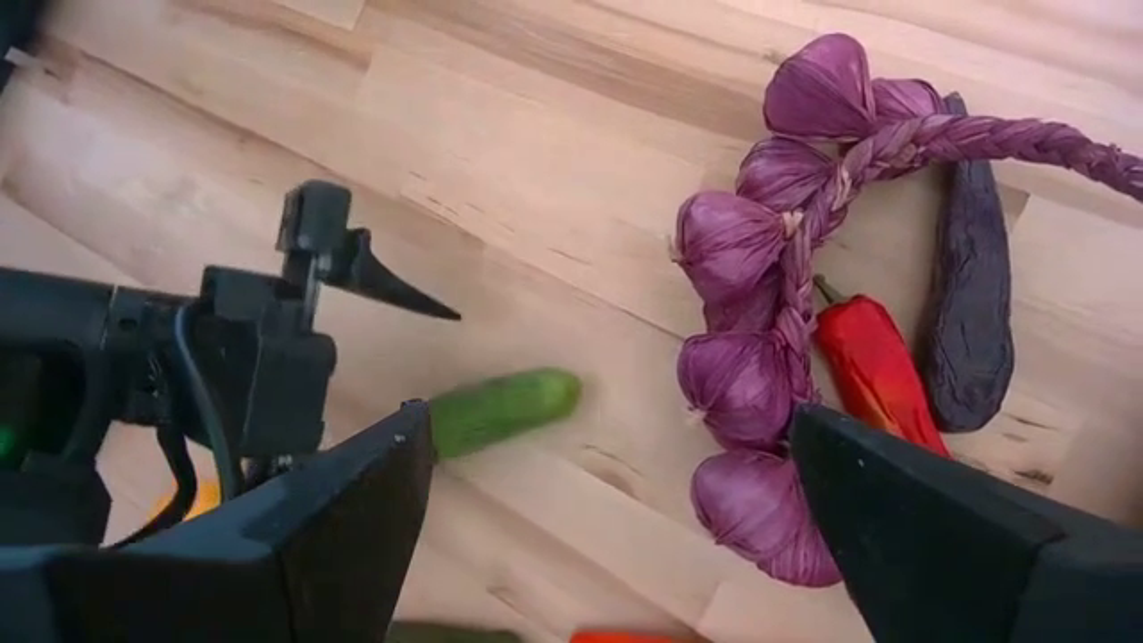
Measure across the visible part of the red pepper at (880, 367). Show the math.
Real size ≈ 3.5 cm
Endpoints: (836, 387), (909, 355)
Apparent size = √((909 − 836)² + (387 − 355)²) = 80 px
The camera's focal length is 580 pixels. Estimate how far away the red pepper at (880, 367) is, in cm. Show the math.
Distance from the camera = focal length × real size ÷ apparent size = 580 × 3.5 ÷ 80 = 25.4 cm
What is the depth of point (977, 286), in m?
0.265
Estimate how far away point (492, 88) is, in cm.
37.0
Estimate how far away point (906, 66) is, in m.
0.308
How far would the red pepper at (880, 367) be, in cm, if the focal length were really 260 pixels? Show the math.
Distance from the camera = focal length × real size ÷ apparent size = 260 × 3.5 ÷ 80 = 11.4 cm
